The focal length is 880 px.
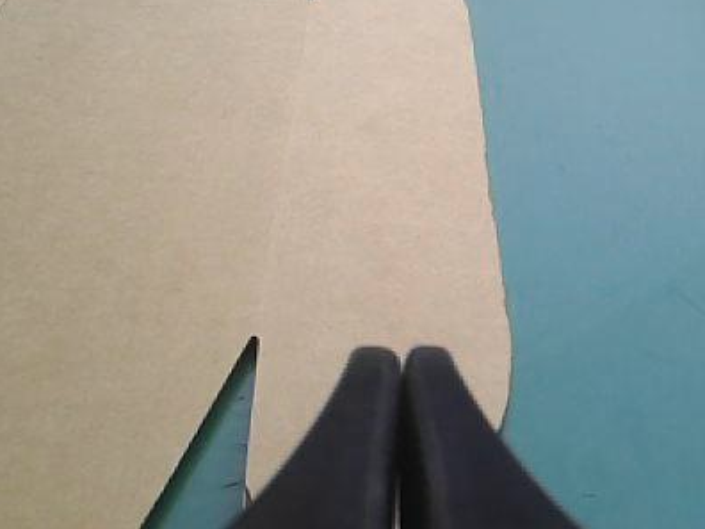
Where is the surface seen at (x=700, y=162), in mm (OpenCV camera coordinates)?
(177, -52, 440)

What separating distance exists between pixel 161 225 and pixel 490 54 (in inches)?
8.92

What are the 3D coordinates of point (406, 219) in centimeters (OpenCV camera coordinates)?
(2.5, -2.0, 40.2)

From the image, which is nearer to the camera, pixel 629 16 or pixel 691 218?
pixel 691 218

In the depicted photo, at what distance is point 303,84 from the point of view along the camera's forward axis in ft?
1.568

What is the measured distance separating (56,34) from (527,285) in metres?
0.308

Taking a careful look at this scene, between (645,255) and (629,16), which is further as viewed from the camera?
(629,16)

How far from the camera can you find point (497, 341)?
35.5 centimetres

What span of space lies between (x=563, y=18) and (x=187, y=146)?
0.256 m

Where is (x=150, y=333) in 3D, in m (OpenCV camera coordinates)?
(-0.078, 0.026, 0.351)

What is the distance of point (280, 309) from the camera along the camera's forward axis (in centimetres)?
36.2

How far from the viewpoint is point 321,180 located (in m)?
0.421

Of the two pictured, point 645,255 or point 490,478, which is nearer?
point 490,478

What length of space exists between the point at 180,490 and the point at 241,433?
0.092 feet

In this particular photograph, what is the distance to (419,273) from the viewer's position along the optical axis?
1.244ft

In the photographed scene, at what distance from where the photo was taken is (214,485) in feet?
1.012

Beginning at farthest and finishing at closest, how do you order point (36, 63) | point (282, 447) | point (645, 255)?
point (36, 63) > point (645, 255) > point (282, 447)

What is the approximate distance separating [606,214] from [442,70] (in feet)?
0.453

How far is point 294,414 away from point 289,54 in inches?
9.64

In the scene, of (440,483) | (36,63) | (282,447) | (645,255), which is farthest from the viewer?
(36,63)

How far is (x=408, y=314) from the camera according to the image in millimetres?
363

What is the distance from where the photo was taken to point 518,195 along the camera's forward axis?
41.8 centimetres

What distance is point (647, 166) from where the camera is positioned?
1.433ft
